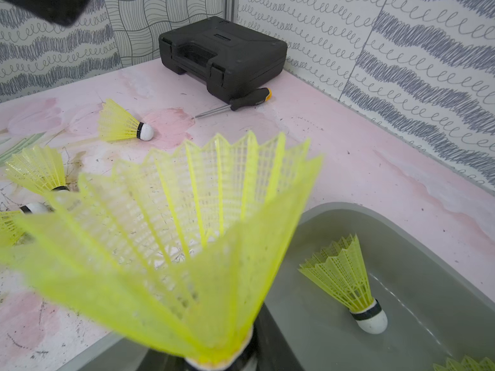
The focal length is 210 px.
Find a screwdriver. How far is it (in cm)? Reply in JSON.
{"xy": [240, 103], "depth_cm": 41.3}
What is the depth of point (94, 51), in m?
0.505
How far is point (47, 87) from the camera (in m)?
0.493
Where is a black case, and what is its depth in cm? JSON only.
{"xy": [223, 56], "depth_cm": 41.5}
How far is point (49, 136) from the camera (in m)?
0.373
